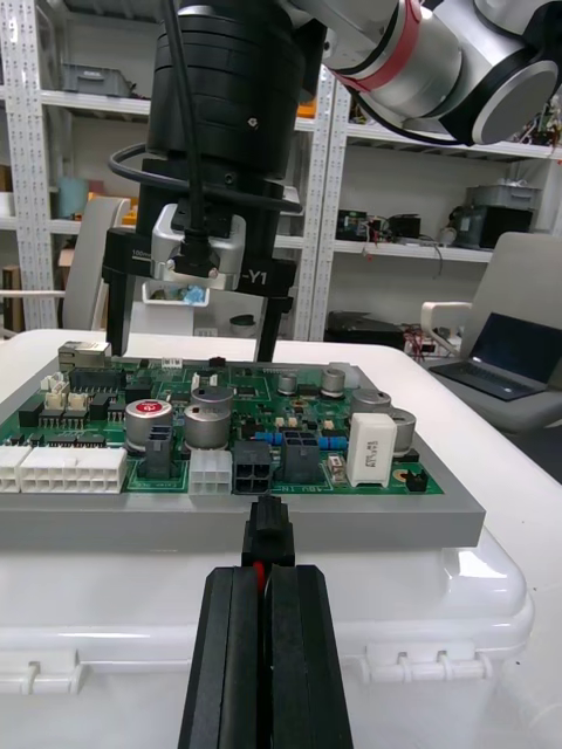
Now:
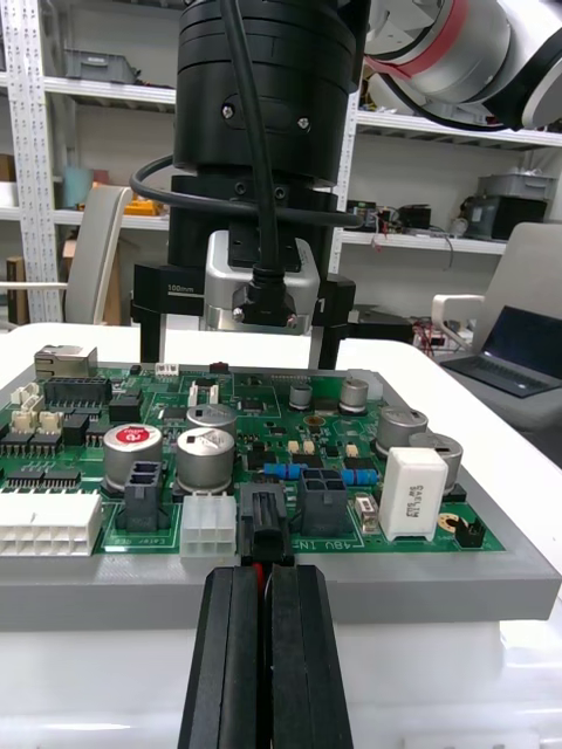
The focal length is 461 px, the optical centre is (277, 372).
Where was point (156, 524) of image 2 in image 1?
[169, 473]
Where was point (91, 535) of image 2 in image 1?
[120, 478]
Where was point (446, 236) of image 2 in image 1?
[436, 245]
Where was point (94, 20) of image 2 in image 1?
[90, 35]
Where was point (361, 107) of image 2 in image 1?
[351, 120]
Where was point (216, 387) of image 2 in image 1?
[215, 377]
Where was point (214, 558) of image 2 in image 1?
[215, 496]
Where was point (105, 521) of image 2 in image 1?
[129, 471]
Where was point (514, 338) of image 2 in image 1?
[500, 344]
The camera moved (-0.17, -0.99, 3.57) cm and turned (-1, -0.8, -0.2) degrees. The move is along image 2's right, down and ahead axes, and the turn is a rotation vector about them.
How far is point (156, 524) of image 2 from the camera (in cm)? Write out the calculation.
Match in image 1: (169, 473)
Lens distortion: small
With the camera's turn undone = (169, 473) rotated by (1, 0.8, 0.2) degrees = (176, 464)
Shift in y = 464 - 524 = -60 px
Pixels from centre = 464 - 372 = 92 px
Depth = (focal length * move down - pixels from centre * move ahead) / shift = (461 * (-0.99) - 92 * 3.57) / (-60) = (-456.39 - 328.44) / (-60) = -784.83 / (-60) = 13.1 cm
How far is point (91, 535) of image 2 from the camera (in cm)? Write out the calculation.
Match in image 1: (120, 478)
Lens distortion: small
With the camera's turn undone = (120, 478) rotated by (1, 0.8, 0.2) degrees = (127, 469)
Shift in y = 469 - 535 = -66 px
Pixels from centre = 469 - 372 = 97 px
Depth = (focal length * move down - pixels from centre * move ahead) / shift = (461 * (-0.99) - 97 * 3.57) / (-66) = (-456.39 - 346.29) / (-66) = -802.68 / (-66) = 12.2 cm
